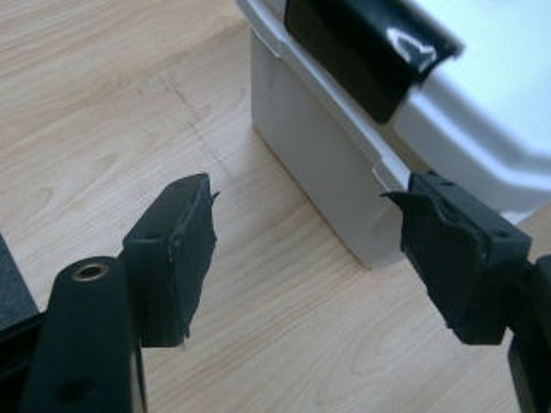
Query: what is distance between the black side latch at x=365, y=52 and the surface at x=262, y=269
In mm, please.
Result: They're about 172 millimeters apart.
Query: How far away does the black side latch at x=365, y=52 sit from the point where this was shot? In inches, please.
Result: The black side latch at x=365, y=52 sits about 5 inches away.
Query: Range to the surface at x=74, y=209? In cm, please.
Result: Maybe 27 centimeters.
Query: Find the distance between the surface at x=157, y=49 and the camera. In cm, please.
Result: 33 centimeters or so.
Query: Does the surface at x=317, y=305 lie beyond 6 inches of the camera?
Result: Yep.
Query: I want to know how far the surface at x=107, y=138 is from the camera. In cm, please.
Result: Around 30 centimeters.
